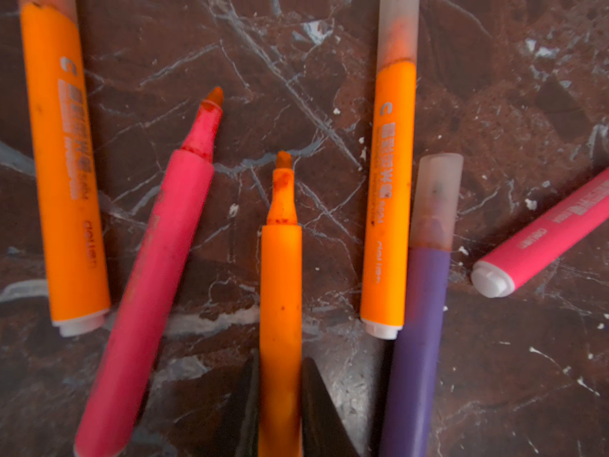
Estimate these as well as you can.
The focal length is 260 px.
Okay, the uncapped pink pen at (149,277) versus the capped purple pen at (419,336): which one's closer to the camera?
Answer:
uncapped pink pen
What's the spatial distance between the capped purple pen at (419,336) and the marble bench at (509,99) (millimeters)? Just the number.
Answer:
113
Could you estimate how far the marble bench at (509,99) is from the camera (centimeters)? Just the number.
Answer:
13.1
